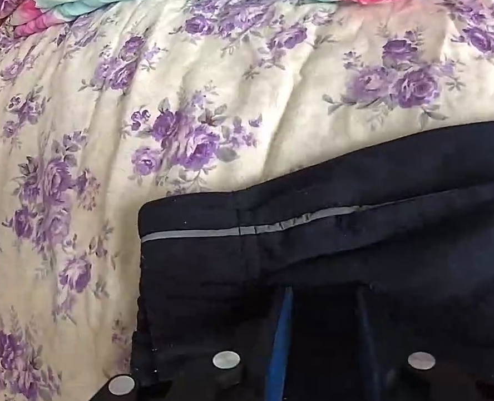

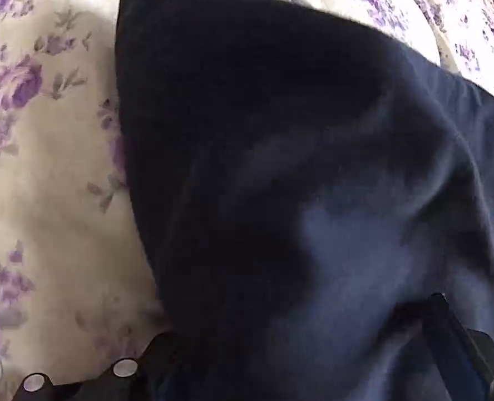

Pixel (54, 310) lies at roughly 3 inches from the camera.
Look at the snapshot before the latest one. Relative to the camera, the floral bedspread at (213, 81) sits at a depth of 7 inches.
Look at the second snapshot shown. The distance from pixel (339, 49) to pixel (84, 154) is 3 inches.
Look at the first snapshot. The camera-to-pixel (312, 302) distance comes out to 4 inches.
